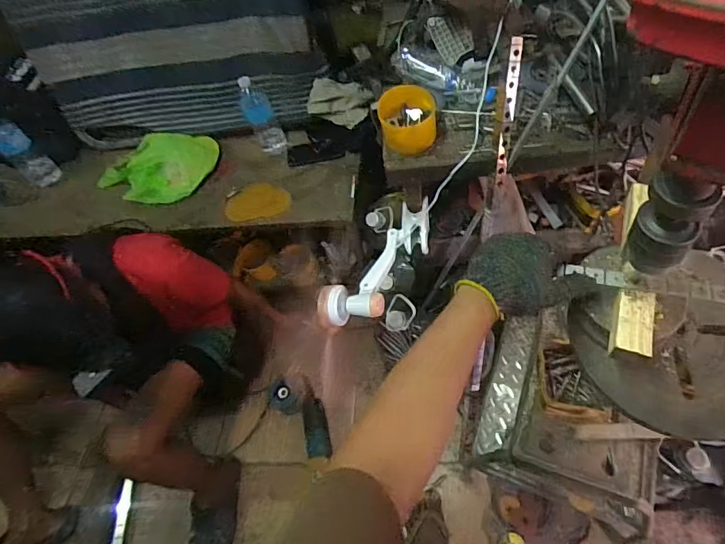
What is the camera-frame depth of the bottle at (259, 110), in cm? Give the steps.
Opposite edges: (240, 77), (278, 153)
Actual span across the view ≈ 25.1 cm
Span in pixels = √((278 - 240)² + (153 - 77)²) = 85 px
Focal length ≈ 450 px
Depth = focal length · actual span / span in pixels = 450 · 25.1 / 85 = 132.9 cm
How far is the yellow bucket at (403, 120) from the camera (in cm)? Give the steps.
Opposite edges: (406, 84), (406, 157)
Actual span across the view ≈ 14.8 cm
Span in pixels = 157 - 84 = 73 px
Depth = focal length · actual span / span in pixels = 450 · 14.8 / 73 = 91.2 cm
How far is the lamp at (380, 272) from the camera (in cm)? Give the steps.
Opposite edges: (429, 205), (322, 321)
Actual span across the view ≈ 34.8 cm
Span in pixels = √((429 - 322)² + (321 - 205)²) = 158 px
Depth = focal length · actual span / span in pixels = 450 · 34.8 / 158 = 99.1 cm
